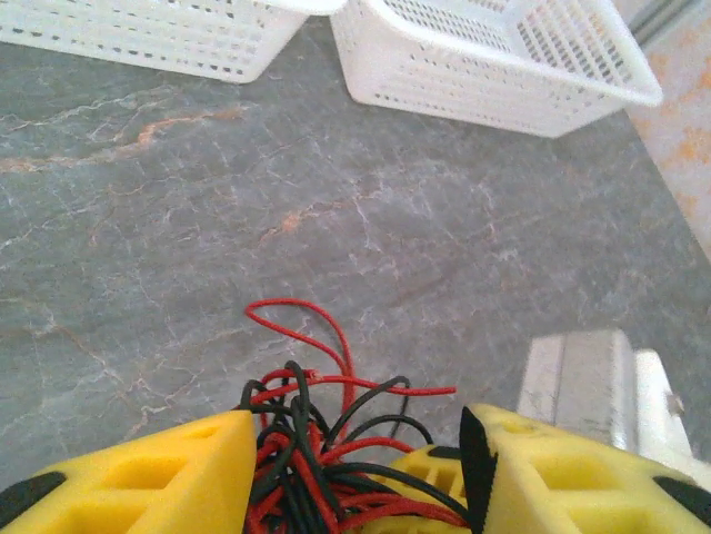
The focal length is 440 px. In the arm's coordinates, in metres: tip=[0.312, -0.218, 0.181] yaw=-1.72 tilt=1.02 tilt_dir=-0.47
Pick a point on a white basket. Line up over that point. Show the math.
White basket: at (541, 67)
Going straight down, the gripper lands at: (213, 473)
Gap right in the picture ≈ 0.193 m
Gap up in the picture ≈ 0.288 m
Picture right, in the arm's axes = (cos(yaw), sin(yaw)) = (cos(-1.72), sin(-1.72)) = (-0.149, -0.989)
Picture up, in the arm's axes = (-sin(yaw), cos(yaw)) = (0.989, -0.149)
Move = gap right * picture right + gap up * picture up = 0.193 * (-0.149, -0.989) + 0.288 * (0.989, -0.149) = (0.256, -0.234) m
New position = tip + move = (0.312, -0.218) + (0.256, -0.234) = (0.568, -0.452) m
Distance to move = sqrt(0.256^2 + (-0.234)^2) = 0.347 m
Lined up before moving (within 0.02 m)? 0.347 >= 0.02, so no
